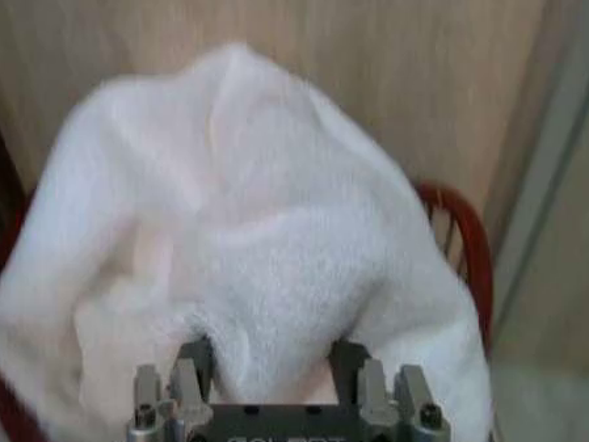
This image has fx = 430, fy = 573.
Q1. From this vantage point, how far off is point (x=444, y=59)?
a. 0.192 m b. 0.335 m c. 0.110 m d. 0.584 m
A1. b. 0.335 m

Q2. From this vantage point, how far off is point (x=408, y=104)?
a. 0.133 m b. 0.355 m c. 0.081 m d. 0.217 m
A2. b. 0.355 m

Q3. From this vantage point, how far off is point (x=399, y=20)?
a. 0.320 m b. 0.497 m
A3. a. 0.320 m

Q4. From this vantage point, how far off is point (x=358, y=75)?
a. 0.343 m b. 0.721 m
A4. a. 0.343 m

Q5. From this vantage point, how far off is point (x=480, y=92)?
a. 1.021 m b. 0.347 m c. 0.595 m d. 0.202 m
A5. b. 0.347 m

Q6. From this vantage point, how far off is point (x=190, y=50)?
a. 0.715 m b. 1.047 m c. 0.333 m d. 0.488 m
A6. c. 0.333 m

